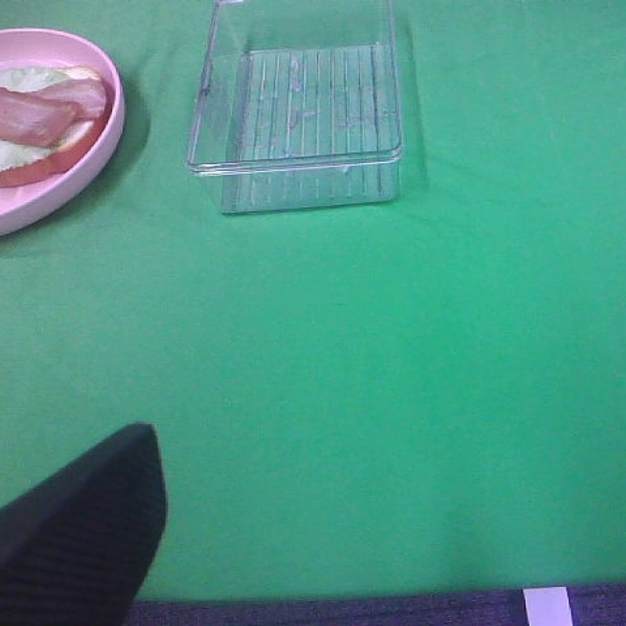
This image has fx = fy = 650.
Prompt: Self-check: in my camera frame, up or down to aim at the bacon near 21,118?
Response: up

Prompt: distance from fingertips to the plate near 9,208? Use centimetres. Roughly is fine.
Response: approximately 38 cm

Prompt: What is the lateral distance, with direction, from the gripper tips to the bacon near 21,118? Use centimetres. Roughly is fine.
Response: 25 cm to the left

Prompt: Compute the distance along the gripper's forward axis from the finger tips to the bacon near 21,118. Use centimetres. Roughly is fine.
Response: approximately 37 cm

